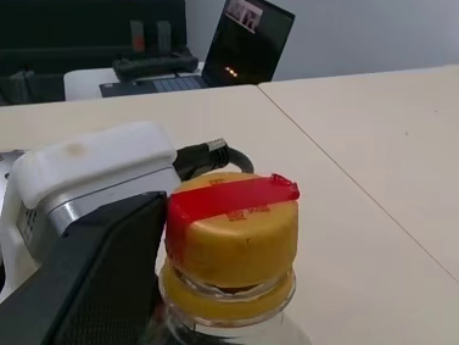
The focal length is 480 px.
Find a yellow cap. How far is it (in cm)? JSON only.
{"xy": [233, 224], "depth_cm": 9.2}
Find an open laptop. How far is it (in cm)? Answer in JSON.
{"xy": [245, 33], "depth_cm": 94.0}
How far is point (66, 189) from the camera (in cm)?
12.5
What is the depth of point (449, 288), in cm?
35.3
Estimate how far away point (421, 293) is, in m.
0.347
